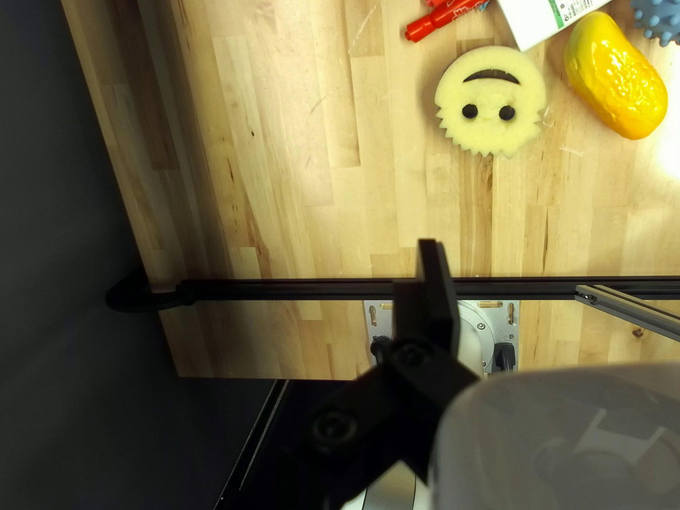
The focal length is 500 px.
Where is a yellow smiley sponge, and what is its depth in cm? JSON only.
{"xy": [490, 91], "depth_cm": 46.6}
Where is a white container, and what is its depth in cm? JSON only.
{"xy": [544, 25], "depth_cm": 44.1}
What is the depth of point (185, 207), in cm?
60.3
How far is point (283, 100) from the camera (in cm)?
53.0
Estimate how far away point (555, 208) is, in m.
0.541
